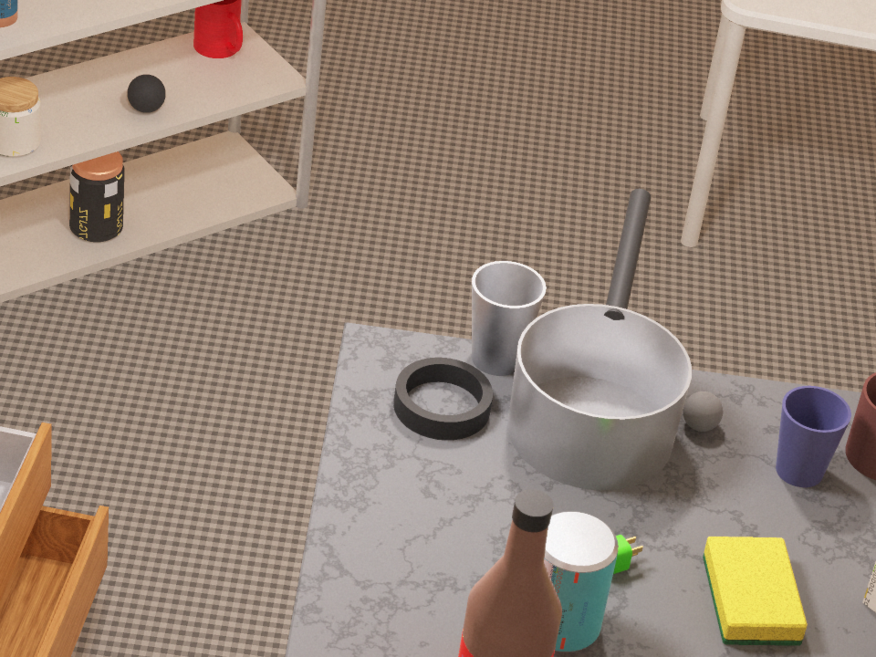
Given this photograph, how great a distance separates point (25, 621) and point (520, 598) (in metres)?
1.228

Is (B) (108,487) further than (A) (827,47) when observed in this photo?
No

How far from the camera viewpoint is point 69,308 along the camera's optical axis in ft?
11.802

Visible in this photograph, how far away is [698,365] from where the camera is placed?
3655mm

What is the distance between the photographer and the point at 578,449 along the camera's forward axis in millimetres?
2240

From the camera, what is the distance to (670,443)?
2.285 m

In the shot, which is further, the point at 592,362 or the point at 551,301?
the point at 551,301

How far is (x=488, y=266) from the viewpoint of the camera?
7.758 ft

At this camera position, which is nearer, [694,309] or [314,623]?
[314,623]

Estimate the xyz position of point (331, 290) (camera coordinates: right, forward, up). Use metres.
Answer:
(-0.167, 3.699, 0.059)

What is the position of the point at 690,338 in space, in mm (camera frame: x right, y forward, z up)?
(396, 3703, -16)

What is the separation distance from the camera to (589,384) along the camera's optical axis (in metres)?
2.385

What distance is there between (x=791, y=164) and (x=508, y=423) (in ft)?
6.238

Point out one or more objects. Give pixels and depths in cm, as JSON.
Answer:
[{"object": "pot", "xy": [599, 380], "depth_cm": 239.2}]

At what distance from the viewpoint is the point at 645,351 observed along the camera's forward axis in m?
2.351

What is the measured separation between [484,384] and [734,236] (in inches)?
65.40

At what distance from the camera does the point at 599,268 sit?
3.817 m

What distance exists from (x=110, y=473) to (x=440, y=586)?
126.9cm
